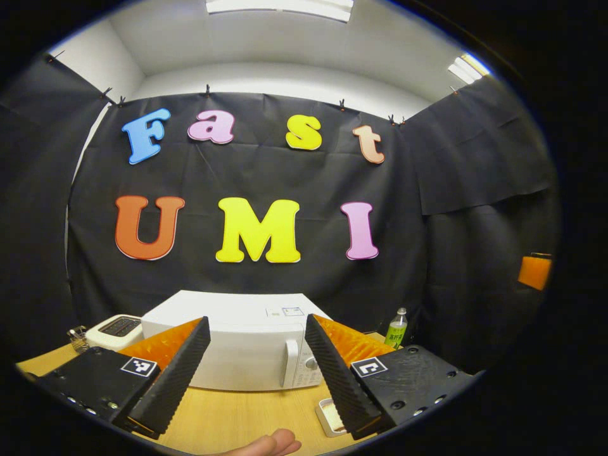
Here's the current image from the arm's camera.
**distance camera point (x=289, y=125)**
94.4 centimeters

**Estimate the distance that separates point (x=147, y=277) and point (x=289, y=125).**
106.9 centimeters

**What is the direct line distance between point (x=180, y=130) and point (x=375, y=337)?**
142.5 centimeters

**Work out how far point (x=325, y=125) is from point (x=127, y=338).**
132.9 centimeters

**Can you tell how much farther the camera is from point (x=375, y=337) than from point (x=147, y=277)?**
11.8 centimeters

**Camera-to-point (x=325, y=91) range?**
108.5 centimeters

**what depth is point (x=127, y=338) at**
27.1 centimeters

